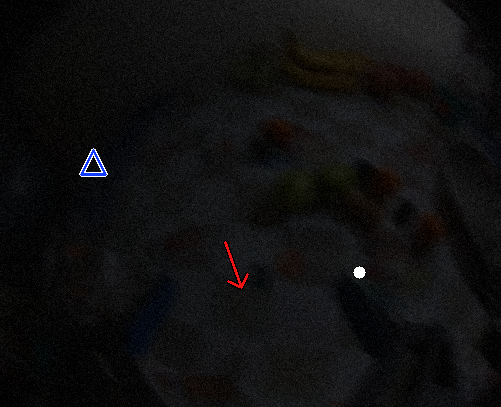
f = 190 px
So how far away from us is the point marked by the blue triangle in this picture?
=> 27.8 cm
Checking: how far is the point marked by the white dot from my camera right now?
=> 16.7 cm
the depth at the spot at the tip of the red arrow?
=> 18.8 cm
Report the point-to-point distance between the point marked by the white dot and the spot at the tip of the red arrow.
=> 12.2 cm
